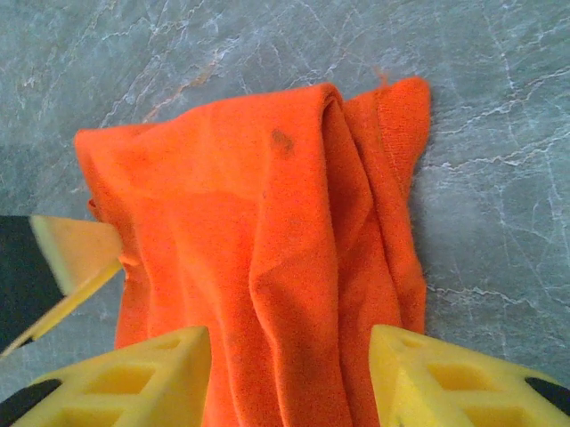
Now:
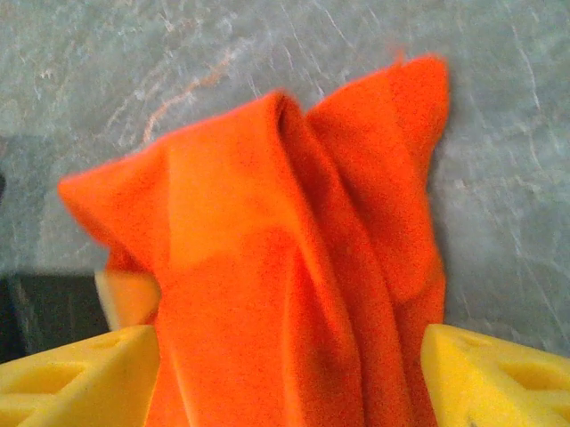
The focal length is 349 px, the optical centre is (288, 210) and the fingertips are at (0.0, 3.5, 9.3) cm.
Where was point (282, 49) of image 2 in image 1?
[270, 46]
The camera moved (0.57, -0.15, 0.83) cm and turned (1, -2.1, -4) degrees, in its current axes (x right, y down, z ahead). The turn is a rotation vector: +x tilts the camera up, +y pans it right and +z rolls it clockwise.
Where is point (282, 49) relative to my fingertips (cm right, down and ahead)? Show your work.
Match in image 1: (270, 46)
Lens distortion: small
With the camera's turn undone = (270, 46) rotated by (-1, 2.1, 4) degrees = (294, 53)
Disparity in x = 294 - 282 = 12 px
Pixels from centre = 294 - 288 = 6 px
Depth = (focal length · move right - pixels from centre · move ahead) / disparity = (349 · 0.57 - 6 · 0.83) / 12 = (198.93 - 4.98) / 12 = 193.95 / 12 = 16.2 cm
Right of the camera = (x - centre x) · depth / focal length = (282 - 288) · 16.2 / 349 = -0.3 cm
Down from the camera = (y - centre y) · depth / focal length = (49 - 210) · 16.2 / 349 = -7.5 cm
Offset = (right, down, depth) - fingertips = (-0.3, -7.5, 16.2) - (0.0, 3.5, 9.3) = (-0.3, -11.0, 6.9) cm
Would closing now pinch that exact spot? no
